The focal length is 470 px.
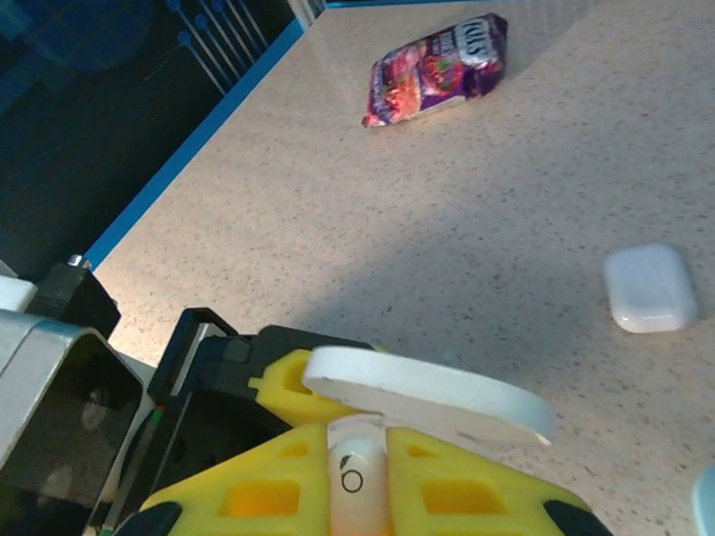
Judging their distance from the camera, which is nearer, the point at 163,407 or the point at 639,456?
the point at 163,407

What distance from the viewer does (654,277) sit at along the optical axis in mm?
287

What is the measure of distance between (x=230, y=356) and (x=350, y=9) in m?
0.69

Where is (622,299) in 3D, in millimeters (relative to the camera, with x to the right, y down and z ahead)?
(163, 20, 290)

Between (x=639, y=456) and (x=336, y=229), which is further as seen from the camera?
(x=336, y=229)

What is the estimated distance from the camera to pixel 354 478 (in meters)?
0.09

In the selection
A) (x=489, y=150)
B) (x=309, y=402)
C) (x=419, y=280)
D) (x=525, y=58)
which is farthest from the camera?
(x=525, y=58)

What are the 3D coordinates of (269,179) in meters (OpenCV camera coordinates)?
(-0.099, -0.101, 0.538)

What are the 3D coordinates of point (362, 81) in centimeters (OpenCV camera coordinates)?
(0.7, -22.6, 57.5)

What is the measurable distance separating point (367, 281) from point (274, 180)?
0.20 metres

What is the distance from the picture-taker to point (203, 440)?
0.480 ft

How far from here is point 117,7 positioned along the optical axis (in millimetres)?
578

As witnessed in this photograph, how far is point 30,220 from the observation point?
574 mm

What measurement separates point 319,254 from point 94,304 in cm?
32.7

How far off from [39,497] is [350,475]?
0.06m

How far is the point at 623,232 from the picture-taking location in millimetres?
334

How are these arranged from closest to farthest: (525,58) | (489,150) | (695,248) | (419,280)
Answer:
(695,248)
(419,280)
(489,150)
(525,58)

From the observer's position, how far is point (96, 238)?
0.64 metres

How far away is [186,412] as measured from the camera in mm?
141

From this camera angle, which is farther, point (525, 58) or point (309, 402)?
point (525, 58)

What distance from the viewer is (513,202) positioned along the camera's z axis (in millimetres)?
386

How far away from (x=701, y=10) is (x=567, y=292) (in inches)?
12.18

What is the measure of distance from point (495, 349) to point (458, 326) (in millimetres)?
33
